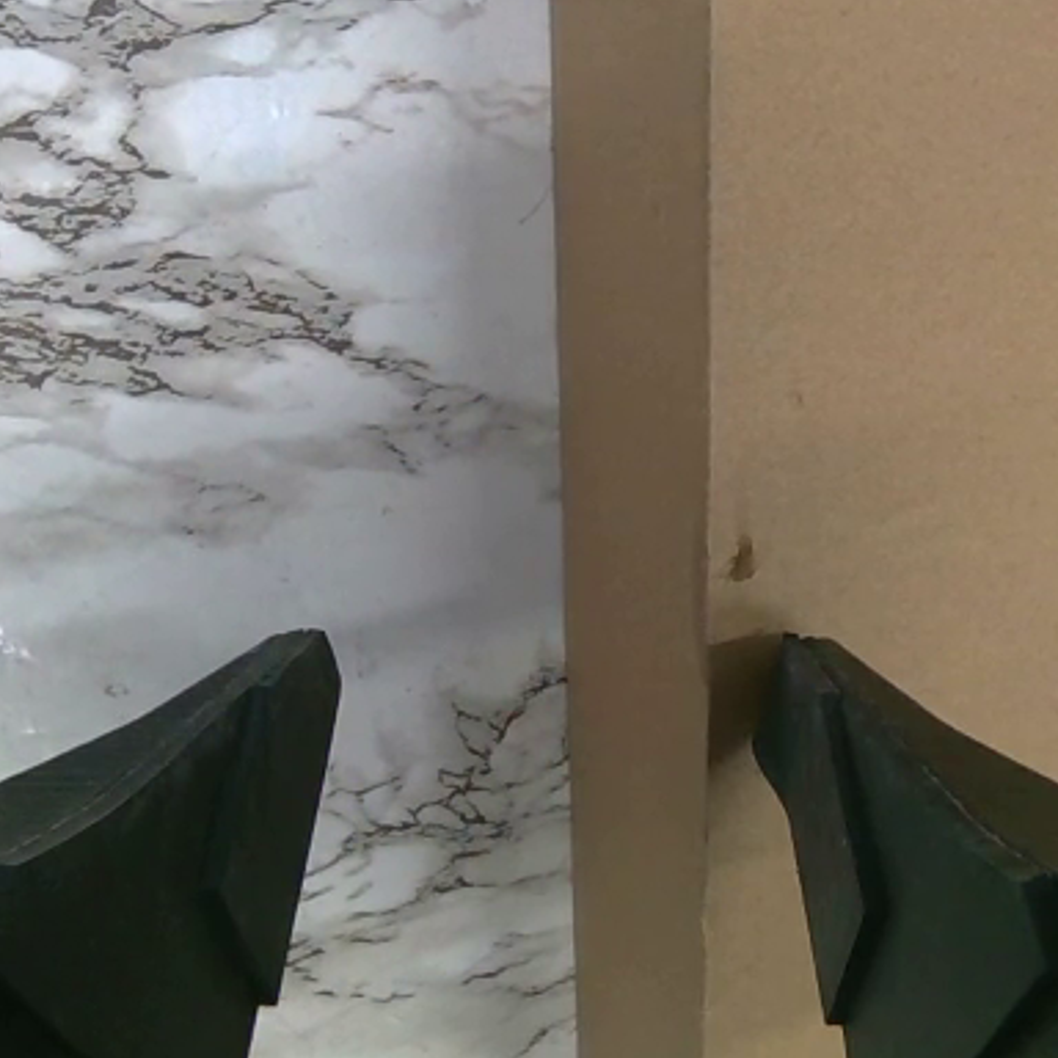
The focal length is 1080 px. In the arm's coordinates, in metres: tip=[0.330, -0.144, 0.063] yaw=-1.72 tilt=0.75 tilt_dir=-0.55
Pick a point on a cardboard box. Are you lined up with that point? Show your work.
Cardboard box: pixel (1015, 263)
Going straight down, the gripper lands at: (465, 580)
Gap right in the image ≈ 0.065 m
Gap up in the image ≈ 0.054 m
Image right, in the arm's axes = (cos(yaw), sin(yaw)) = (cos(-1.72), sin(-1.72)) = (-0.149, -0.989)
Image up, in the arm's axes = (-sin(yaw), cos(yaw)) = (0.989, -0.149)
Move = gap right × image right + gap up × image up = 0.065 × (-0.149, -0.989) + 0.054 × (0.989, -0.149) = (0.044, -0.072) m
New position = tip + move = (0.330, -0.144) + (0.044, -0.072) = (0.374, -0.216) m
Length of the move = √(0.044² + (-0.072)²) = 0.084 m
Lined up (within 0.02 m)? 0.084 ≥ 0.02, so no
